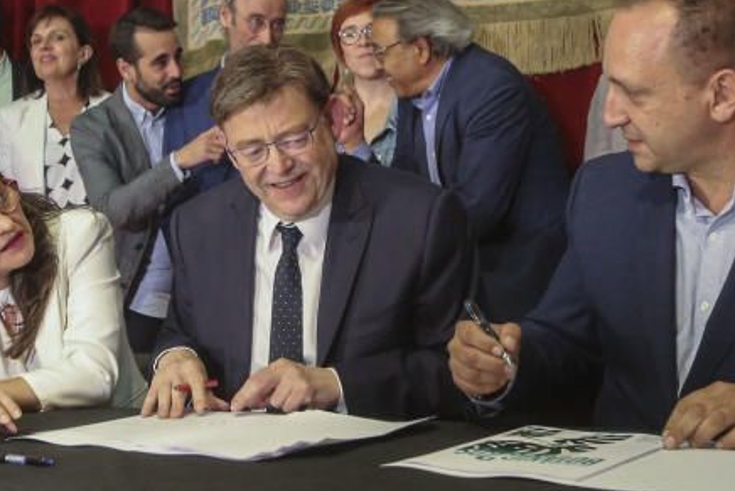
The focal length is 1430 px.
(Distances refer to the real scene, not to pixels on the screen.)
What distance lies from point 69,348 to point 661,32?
3.60 feet

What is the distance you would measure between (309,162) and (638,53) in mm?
640

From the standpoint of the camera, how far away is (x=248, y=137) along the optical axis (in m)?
2.37

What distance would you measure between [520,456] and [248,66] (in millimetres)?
1026

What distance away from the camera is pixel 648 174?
7.01 ft

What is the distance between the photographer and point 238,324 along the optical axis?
2417 mm

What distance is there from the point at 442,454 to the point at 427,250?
31.6 inches

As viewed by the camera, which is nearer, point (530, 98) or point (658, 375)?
point (658, 375)

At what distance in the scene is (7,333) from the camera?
249cm

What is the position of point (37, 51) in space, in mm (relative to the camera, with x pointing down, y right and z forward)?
(-592, -1006, 4295)

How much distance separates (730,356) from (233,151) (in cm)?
90

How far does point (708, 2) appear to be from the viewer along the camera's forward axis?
6.41 ft

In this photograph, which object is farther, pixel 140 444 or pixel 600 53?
pixel 600 53

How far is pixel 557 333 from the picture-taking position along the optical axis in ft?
7.16

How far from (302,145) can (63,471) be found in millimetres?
915

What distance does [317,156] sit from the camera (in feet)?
7.90

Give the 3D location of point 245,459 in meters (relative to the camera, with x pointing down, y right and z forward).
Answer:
(0.24, -0.14, 1.63)

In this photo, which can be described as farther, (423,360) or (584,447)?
(423,360)

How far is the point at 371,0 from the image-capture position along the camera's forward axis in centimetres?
391

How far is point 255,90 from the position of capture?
2365 millimetres

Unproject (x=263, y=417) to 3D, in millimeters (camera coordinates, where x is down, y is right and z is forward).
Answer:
(233, -141, 1947)

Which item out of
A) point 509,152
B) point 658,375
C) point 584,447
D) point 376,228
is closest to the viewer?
point 584,447

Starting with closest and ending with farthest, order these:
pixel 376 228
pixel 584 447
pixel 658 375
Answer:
pixel 584 447 < pixel 658 375 < pixel 376 228
